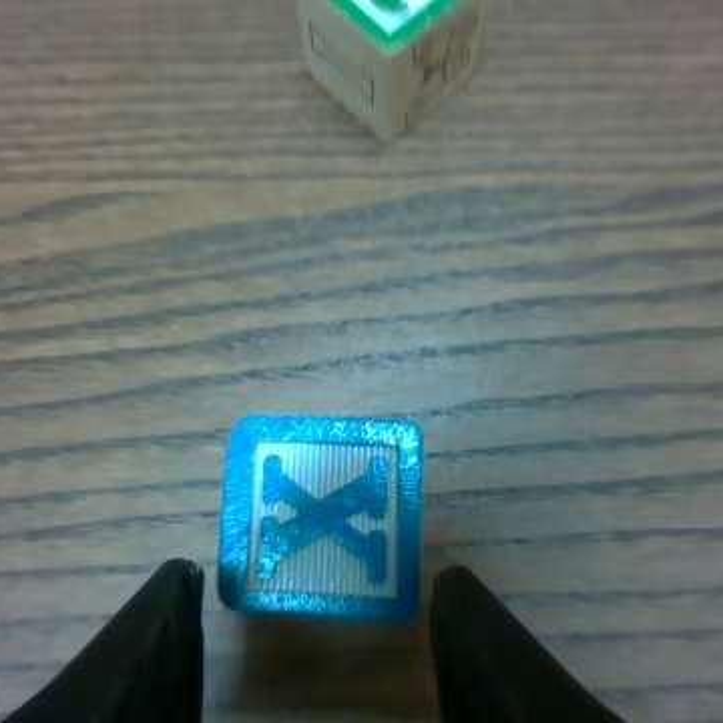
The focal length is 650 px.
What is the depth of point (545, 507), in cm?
12.7
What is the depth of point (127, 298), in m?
0.142
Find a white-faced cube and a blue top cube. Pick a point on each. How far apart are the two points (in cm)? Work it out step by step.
White-faced cube: at (390, 49), depth ≈ 12.1 cm
Blue top cube: at (324, 480), depth ≈ 9.8 cm
Gap across the image ≈ 7.7 cm
Depth gap = 12.1 - 9.8 = 2.3 cm
Total distance = √(gap across the image² + depth gap²) = √(7.7² + 2.3²) = 8.0 cm
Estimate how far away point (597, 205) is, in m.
0.142
